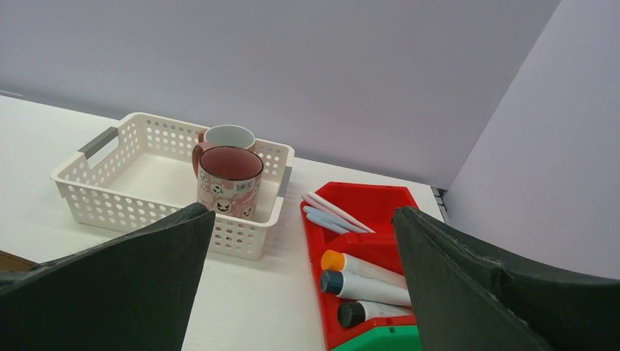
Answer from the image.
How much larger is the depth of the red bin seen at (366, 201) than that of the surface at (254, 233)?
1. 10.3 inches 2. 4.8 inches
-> 2
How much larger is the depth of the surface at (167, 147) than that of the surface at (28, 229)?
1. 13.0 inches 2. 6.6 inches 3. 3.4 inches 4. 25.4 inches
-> 2
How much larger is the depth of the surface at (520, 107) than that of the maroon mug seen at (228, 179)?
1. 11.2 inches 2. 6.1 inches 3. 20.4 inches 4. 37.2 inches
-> 2
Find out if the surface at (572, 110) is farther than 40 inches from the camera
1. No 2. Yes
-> 1
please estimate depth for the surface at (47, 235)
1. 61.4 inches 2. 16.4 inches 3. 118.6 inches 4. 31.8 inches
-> 2
